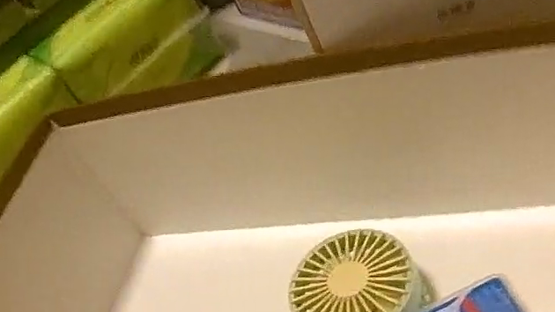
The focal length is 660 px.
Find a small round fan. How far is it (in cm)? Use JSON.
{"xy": [353, 292], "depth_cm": 30.1}
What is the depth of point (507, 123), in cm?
28.5
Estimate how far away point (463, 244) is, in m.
0.331
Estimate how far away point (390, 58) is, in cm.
27.7
